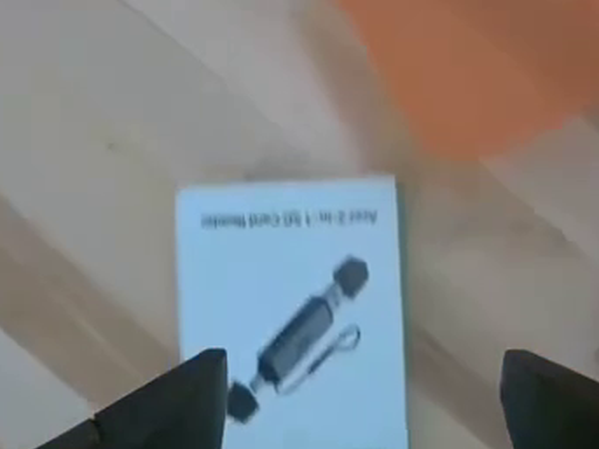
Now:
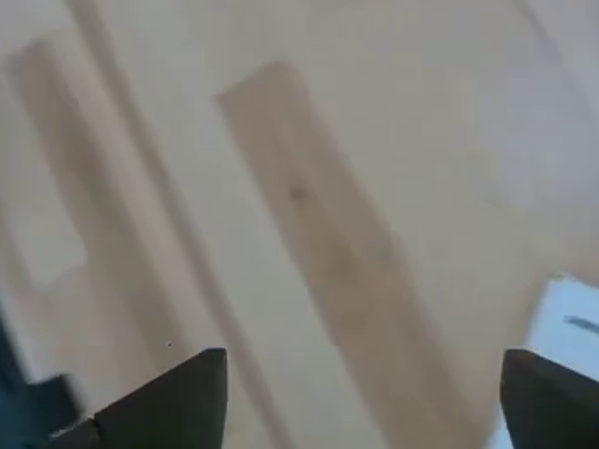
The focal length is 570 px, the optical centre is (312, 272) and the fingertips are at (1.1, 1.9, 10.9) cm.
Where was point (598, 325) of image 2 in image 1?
[229, 216]
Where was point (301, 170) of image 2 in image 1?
out of view
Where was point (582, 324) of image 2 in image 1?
[217, 222]
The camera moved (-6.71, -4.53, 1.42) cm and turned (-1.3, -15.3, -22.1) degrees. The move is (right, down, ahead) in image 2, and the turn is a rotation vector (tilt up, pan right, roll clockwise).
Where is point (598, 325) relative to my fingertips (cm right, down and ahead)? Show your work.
Match in image 1: (229, 216)
Lens distortion: small
Corrected for the turn = (229, 216) rotated by (1.3, 15.3, 22.1) degrees = (408, 205)
Disparity in x = 408 − 598 = -190 px
Pixels from centre = 408 − 312 = 96 px
Depth = (focal length × move right − pixels from centre × move ahead) / disparity = (570 × (-6.71) − 96 × 1.42) / (-190) = (-3824.7 − 136.32) / (-190) = -3961.02 / (-190) = 20.8 cm
Right of the camera = (x − centre x) × depth / focal length = (598 − 312) × 20.8 / 570 = 10.4 cm
Down from the camera = (y − centre y) × depth / focal length = (325 − 272) × 20.8 / 570 = 1.9 cm
From the fingertips = (right, down, depth) − fingertips = (10.4, 1.9, 20.8) − (1.1, 1.9, 10.9) = (9.3, 0.0, 9.9) cm
Between the fingers? no
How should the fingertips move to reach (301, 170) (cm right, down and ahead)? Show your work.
Match in image 1: out of view, so can't triangulate
Depth ≈ 24.2 cm
Right of the camera = (x − centre x) × depth / focal length = (301 − 312) × 24.2 / 570 = -0.5 cm
Down from the camera = (y − centre y) × depth / focal length = (170 − 272) × 24.2 / 570 = -4.3 cm
From the fingertips = (right, down, depth) − fingertips = (-0.5, -4.3, 24.2) − (1.1, 1.9, 10.9) = (-1.6, -6.2, 13.3) cm
Between the fingers? no
